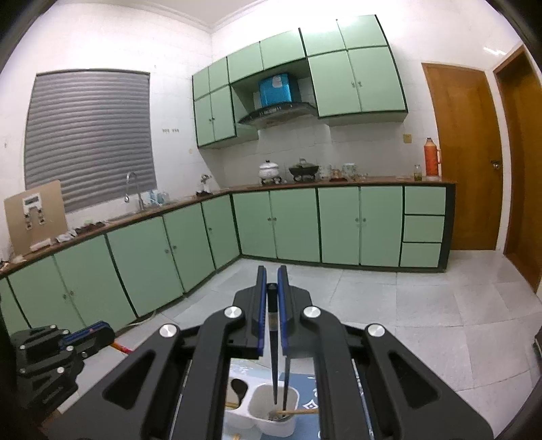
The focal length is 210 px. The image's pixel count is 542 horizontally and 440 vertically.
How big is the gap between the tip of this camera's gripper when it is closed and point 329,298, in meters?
1.464

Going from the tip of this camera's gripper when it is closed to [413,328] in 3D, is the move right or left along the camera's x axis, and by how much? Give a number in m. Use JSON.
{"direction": "right", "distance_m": 0.858}

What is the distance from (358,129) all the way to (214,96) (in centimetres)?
167.2

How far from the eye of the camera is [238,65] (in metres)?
1.784

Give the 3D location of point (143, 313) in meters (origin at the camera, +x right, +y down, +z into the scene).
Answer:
(-1.005, 0.722, 1.279)

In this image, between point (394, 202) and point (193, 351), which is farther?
point (394, 202)

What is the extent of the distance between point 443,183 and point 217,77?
8.323 feet

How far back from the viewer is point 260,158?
8.217ft

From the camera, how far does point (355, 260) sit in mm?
1721

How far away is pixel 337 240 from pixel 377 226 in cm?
38.5

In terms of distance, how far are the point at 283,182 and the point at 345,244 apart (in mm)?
927

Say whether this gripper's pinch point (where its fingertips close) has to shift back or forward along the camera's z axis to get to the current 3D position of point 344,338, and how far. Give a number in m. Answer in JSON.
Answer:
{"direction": "back", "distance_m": 0.064}

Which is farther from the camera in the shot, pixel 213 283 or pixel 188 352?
pixel 213 283

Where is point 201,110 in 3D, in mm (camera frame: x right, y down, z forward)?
(-866, -1373, 2206)

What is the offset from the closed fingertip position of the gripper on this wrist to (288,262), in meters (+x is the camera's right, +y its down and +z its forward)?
(0.173, 0.379, 1.959)

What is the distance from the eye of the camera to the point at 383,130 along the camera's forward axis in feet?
5.672

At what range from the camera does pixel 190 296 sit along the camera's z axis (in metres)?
1.657

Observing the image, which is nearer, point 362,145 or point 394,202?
point 394,202

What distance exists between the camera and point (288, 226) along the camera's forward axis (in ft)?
6.439

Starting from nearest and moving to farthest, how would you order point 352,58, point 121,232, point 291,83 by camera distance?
point 121,232
point 352,58
point 291,83

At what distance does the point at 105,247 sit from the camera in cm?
106.8

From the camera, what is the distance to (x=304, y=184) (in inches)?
70.17

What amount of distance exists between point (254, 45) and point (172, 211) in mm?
1899

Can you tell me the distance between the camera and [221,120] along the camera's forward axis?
6.918 feet

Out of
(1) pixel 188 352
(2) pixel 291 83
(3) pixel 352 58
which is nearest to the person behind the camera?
(1) pixel 188 352

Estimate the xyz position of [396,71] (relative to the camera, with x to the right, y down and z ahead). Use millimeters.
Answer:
(1029, -1239, 1132)

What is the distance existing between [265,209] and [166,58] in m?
2.331
